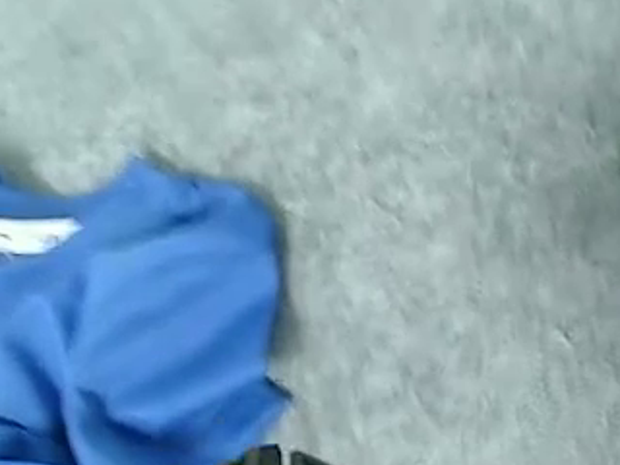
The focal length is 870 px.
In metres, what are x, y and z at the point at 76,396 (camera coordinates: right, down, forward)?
(-0.074, 0.052, 0.277)

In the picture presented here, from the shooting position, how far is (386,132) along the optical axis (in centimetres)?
30.3

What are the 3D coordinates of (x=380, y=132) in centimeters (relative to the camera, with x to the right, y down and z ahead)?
(2.4, -3.4, 30.4)

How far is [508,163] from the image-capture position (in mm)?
287

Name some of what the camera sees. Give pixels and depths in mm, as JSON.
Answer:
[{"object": "blue shirt", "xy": [49, 400], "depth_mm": 305}]

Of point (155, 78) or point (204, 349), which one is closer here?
point (204, 349)

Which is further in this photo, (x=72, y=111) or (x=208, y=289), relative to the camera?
(x=72, y=111)

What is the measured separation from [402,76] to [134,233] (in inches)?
4.27

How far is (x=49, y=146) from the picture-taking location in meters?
0.35

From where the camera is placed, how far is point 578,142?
11.10 inches

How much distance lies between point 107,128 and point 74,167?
0.064 feet

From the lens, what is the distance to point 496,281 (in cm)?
28.0

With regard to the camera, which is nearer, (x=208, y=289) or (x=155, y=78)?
(x=208, y=289)

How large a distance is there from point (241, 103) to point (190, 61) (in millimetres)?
28

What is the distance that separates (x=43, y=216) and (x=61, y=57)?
0.220 feet

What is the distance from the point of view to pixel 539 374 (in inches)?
10.63

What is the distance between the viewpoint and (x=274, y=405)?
28.8 centimetres

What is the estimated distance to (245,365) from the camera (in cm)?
28.4
